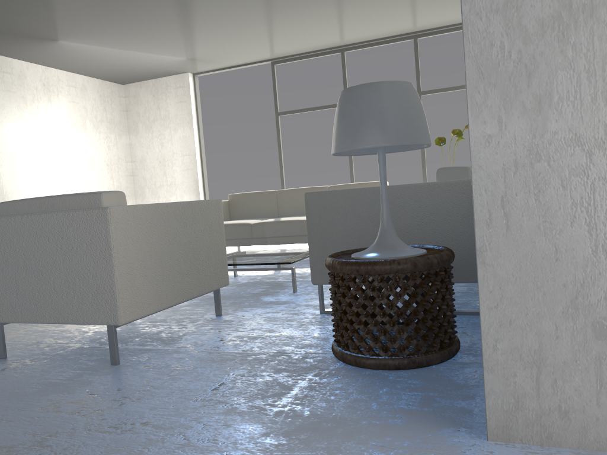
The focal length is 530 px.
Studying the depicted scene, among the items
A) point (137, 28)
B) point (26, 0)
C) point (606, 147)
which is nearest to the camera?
point (606, 147)

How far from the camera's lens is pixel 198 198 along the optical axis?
780cm

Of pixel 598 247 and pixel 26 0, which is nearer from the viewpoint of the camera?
pixel 598 247

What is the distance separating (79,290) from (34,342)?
0.67 meters

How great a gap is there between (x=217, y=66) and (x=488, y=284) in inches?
274

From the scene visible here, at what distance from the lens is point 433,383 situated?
1.54 m

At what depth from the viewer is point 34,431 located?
1.43 m

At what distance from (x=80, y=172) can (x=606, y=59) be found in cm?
721

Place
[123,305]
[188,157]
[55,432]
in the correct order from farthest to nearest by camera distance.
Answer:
1. [188,157]
2. [123,305]
3. [55,432]

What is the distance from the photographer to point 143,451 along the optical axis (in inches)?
49.5

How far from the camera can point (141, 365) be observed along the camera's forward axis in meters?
1.94

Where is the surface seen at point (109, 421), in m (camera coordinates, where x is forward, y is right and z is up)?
(1.45, -0.54, -0.54)

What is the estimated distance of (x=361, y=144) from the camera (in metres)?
1.69

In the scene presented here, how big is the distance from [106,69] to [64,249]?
19.3 feet

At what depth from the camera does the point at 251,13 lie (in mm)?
5446

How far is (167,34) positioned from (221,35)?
61 cm

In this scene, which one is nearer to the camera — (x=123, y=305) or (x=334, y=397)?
(x=334, y=397)

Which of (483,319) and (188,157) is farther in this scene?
(188,157)

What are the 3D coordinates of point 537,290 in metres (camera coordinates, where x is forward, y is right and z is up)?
(1.11, 0.49, -0.13)

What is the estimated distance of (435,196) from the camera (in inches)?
88.3

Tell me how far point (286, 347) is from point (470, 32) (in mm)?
1334

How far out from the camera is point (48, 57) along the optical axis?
6418 millimetres

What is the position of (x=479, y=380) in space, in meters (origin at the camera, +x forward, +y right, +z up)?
(1.54, 0.51, -0.45)
